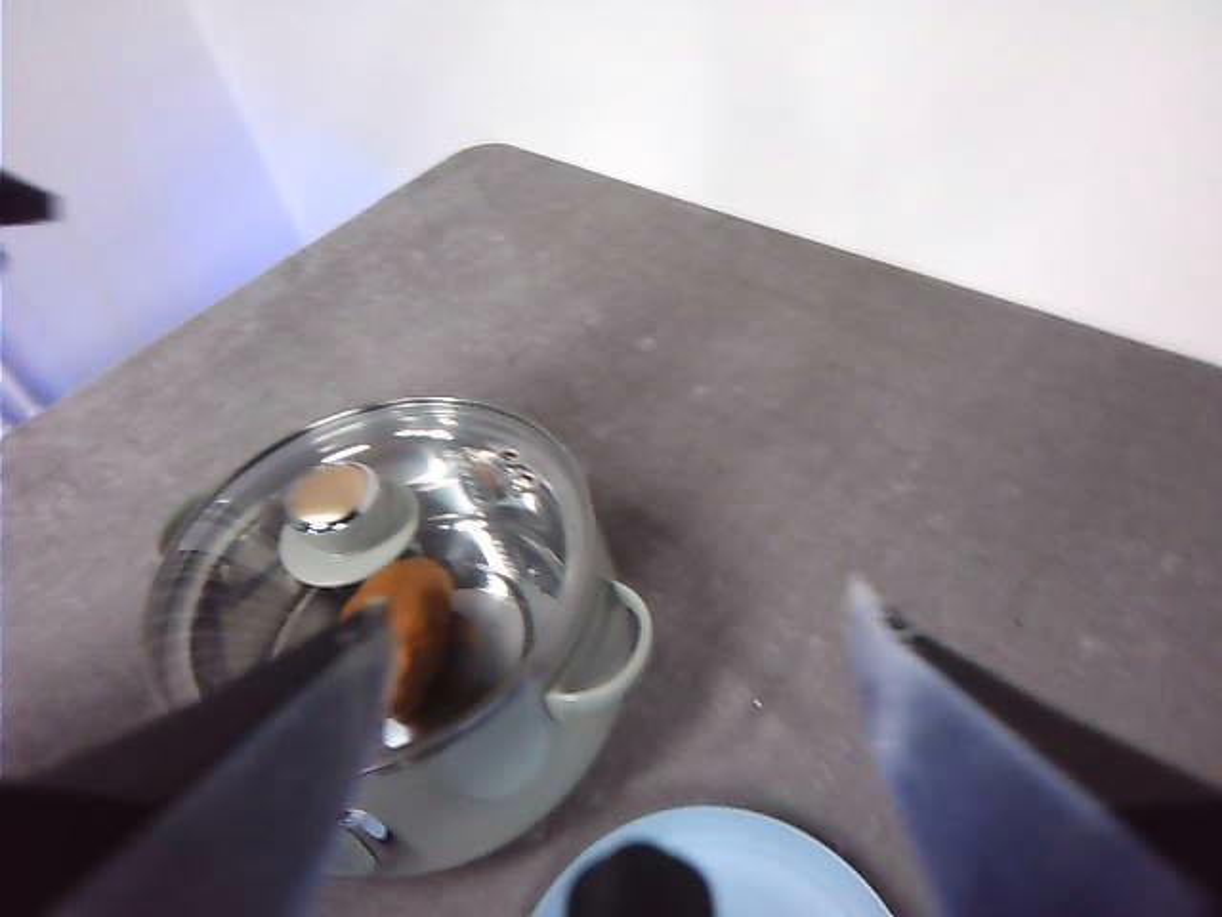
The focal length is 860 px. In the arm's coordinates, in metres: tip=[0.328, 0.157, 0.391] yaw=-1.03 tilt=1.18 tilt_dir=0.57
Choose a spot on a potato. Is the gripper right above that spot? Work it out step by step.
Potato: pixel (407, 621)
Going straight down, the gripper lands: below the image
Offset right in the image ~ -0.140 m
Offset up in the image ~ 0.203 m
Image right, in the arm's axes = (cos(yaw), sin(yaw)) = (cos(-1.03), sin(-1.03)) = (0.515, -0.857)
Image up, in the arm's axes = (-sin(yaw), cos(yaw)) = (0.857, 0.515)
Move = offset right * image right + offset up * image up = -0.140 * (0.515, -0.857) + 0.203 * (0.857, 0.515) = (0.102, 0.225) m
Target = tip + move = (0.328, 0.157) + (0.102, 0.225) = (0.430, 0.382) m
Length of the move = sqrt(0.102**2 + 0.225**2) = 0.247 m
Lined up (within 0.02 m)? 0.247 >= 0.02, so no
